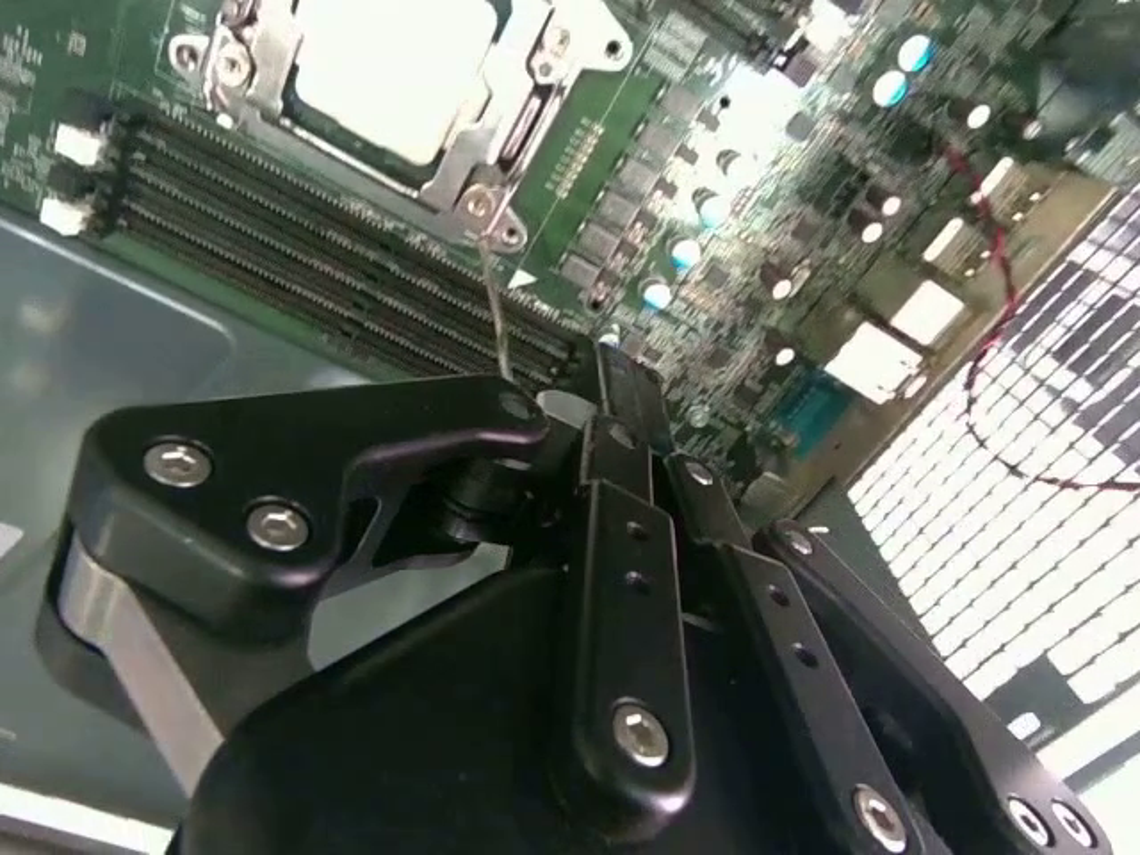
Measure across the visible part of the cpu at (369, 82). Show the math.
Actual span: about 4.5 cm
Edges: (294, 82), (469, 82)
Span in pixels = 469 - 294 = 175 px
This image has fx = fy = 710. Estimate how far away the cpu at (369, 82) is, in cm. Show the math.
Depth = focal length * actual span / span in pixels = 710 * 4.5 / 175 = 18.3 cm
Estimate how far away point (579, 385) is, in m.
0.157
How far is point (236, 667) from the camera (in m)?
0.067
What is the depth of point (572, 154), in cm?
19.7
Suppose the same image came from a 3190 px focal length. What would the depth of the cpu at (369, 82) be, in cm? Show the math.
Depth = focal length * actual span / span in pixels = 3190 * 4.5 / 175 = 82.0 cm
